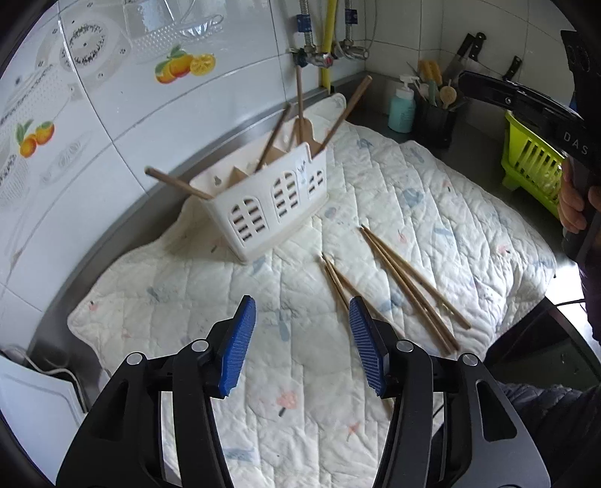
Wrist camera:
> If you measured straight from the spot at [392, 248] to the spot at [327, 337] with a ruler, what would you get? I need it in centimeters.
Somewhere around 16.6 centimeters.
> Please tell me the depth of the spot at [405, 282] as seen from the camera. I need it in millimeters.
Looks like 306 millimeters.
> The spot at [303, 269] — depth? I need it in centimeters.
33.6 centimeters or so.
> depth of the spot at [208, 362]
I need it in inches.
That's 2.7 inches.
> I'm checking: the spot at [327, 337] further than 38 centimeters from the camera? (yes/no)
No
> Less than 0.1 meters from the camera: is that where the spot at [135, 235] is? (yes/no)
No
